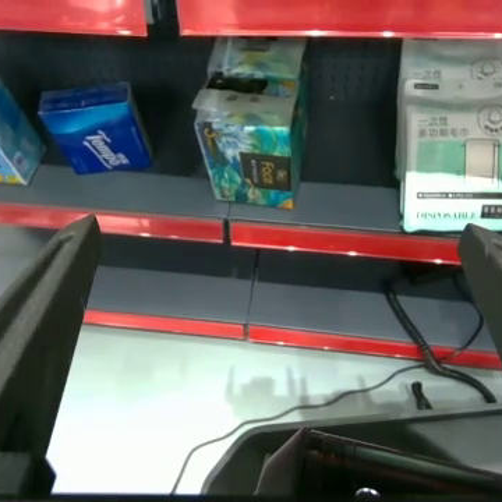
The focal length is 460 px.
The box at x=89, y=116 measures 5.7 in across.
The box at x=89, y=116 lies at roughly 28.1 in from the camera.
